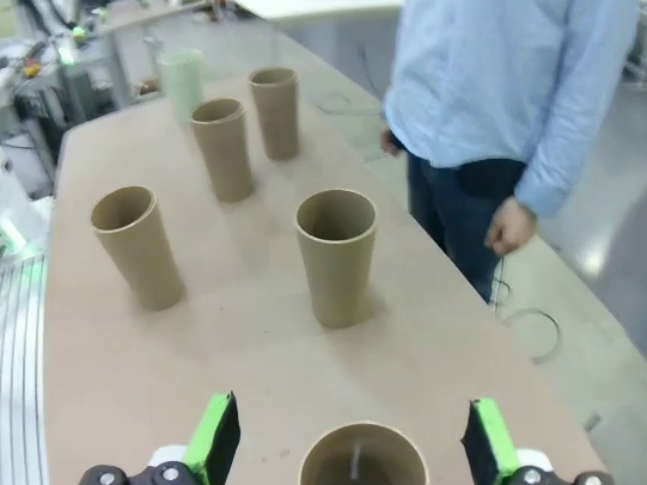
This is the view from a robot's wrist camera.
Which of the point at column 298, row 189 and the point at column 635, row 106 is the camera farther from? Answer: the point at column 635, row 106
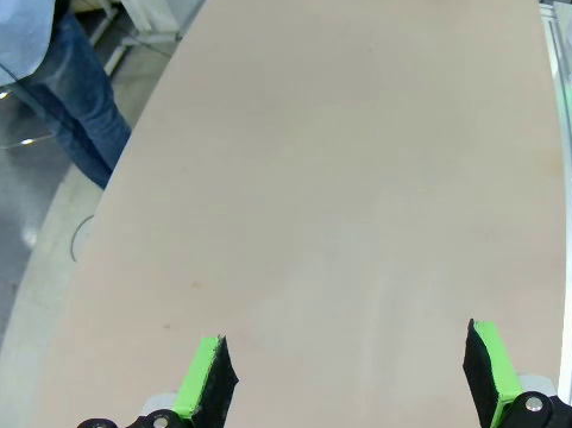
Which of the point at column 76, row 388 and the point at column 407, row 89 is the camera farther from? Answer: the point at column 407, row 89
